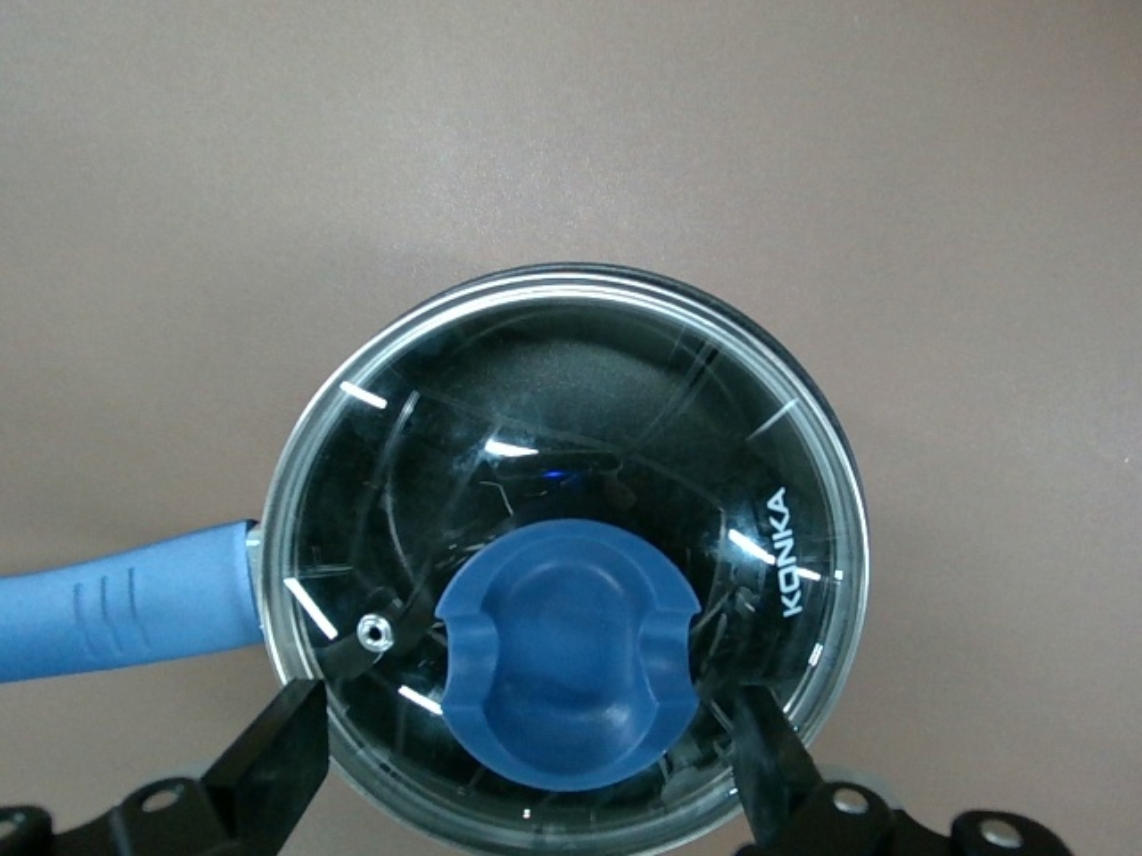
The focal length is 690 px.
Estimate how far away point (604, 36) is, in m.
0.256
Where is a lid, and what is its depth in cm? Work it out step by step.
Location: (609, 400)
Edges: (263, 555), (866, 563)
Apparent span = sqrt((866 - 263)^2 + (563 - 555)^2) = 603 px
Real span ≈ 16.4 cm
Distance = focal length * real span / apparent span = 690 * 16.4 / 603 = 18.8 cm
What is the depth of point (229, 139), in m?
0.259
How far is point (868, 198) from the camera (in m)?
0.266
